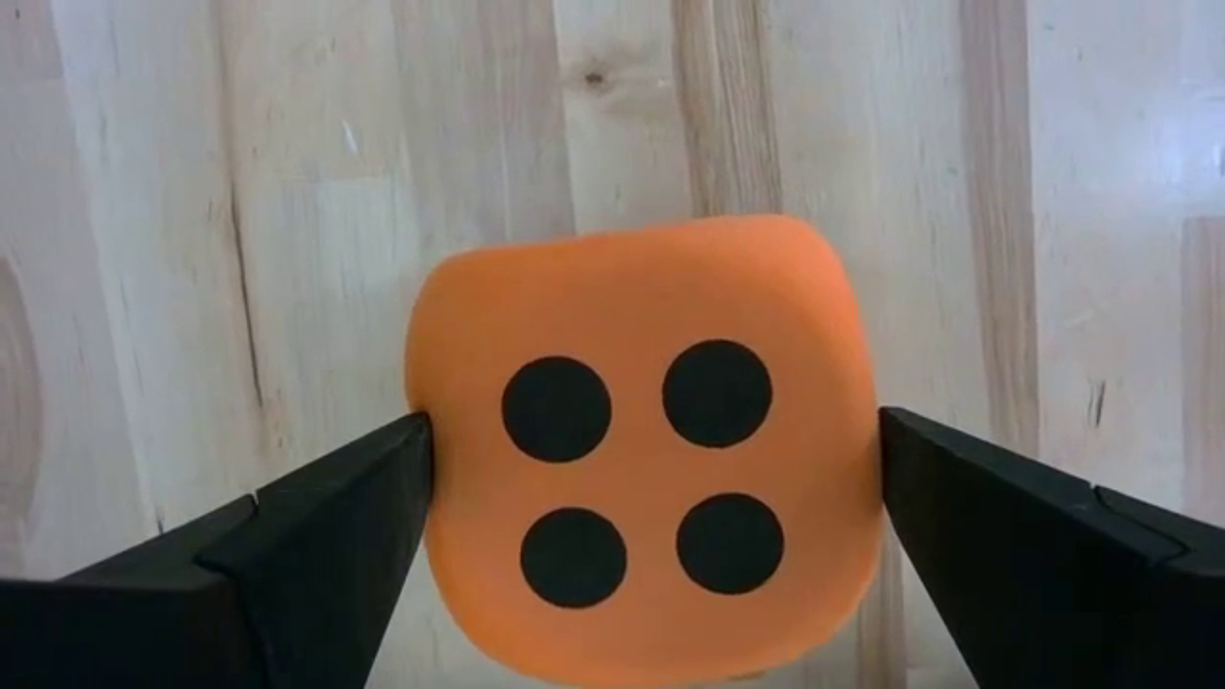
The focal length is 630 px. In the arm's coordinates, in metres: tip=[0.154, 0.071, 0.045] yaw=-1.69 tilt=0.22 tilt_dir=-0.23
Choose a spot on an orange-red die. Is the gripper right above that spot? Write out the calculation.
Orange-red die: at (642, 460)
Where the gripper would land: (669, 446)
Error right in the picture ≈ -0.006 m
Error up in the picture ≈ 0.002 m
Picture right, in the arm's axes = (cos(yaw), sin(yaw)) = (cos(-1.69), sin(-1.69)) = (-0.119, -0.993)
Picture up, in the arm's axes = (-sin(yaw), cos(yaw)) = (0.993, -0.119)
Move = error right × picture right + error up × picture up = -0.006 × (-0.119, -0.993) + 0.002 × (0.993, -0.119) = (0.003, 0.006) m
New position = tip + move = (0.154, 0.071) + (0.003, 0.006) = (0.157, 0.077) m
Distance to move = √(0.003² + 0.006²) = 0.007 m
Lined up (within 0.02 m)? 0.007 < 0.02, so yes
